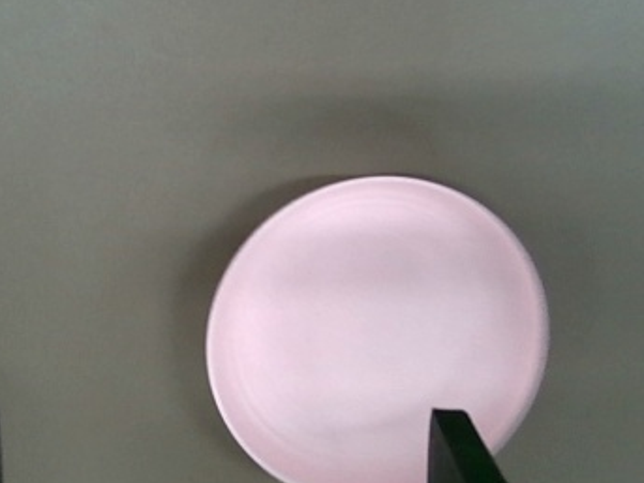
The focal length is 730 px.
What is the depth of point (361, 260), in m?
0.434
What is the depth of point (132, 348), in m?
0.437
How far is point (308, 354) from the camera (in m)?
0.441
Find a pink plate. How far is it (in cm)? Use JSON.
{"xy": [380, 301], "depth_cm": 44.0}
